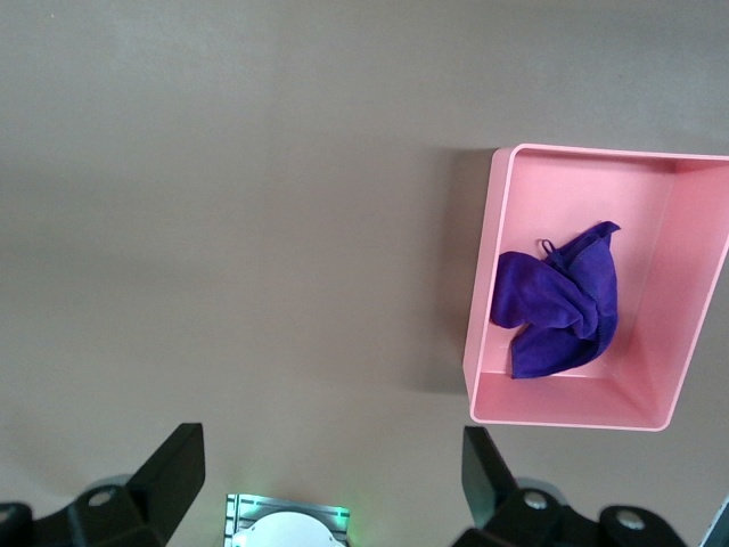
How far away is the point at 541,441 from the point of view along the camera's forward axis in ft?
2.156

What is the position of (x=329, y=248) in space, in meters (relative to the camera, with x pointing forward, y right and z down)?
(0.563, -0.048, -0.034)

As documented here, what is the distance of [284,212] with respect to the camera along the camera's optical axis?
1.794 feet

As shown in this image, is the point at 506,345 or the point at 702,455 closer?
the point at 506,345

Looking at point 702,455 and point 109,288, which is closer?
point 109,288

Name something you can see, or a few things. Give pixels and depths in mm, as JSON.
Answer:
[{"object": "cloth", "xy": [557, 302], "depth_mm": 541}, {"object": "pink bin", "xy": [483, 286], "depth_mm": 518}]

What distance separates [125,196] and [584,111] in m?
0.559

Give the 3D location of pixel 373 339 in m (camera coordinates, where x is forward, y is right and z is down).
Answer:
(0.605, 0.008, 0.087)

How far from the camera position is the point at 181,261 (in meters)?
0.569

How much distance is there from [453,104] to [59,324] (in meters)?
0.593

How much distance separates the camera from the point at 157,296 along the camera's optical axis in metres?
0.586

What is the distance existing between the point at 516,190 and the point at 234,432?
1.720 feet

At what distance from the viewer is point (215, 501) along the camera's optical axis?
0.703 meters

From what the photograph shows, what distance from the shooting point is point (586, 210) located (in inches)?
21.39

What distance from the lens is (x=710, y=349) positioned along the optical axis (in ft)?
1.983

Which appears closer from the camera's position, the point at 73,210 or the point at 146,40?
the point at 146,40

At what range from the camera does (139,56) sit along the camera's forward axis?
1.597 feet

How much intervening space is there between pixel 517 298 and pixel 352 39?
1.203 feet
